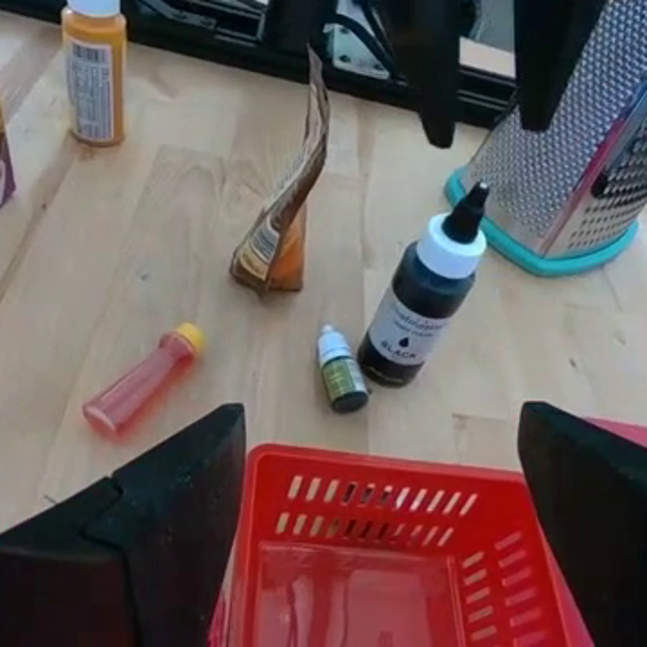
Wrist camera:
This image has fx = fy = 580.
Q1. Pushing it away from the image centre, which direction does the grater at 576,177 go: left or right?
A1. right

Q2. Were the wrist camera rolled upside down about its lens axis, would the grater at 576,177 show up to the left or right of the dark bottle at 432,284?
A2. left

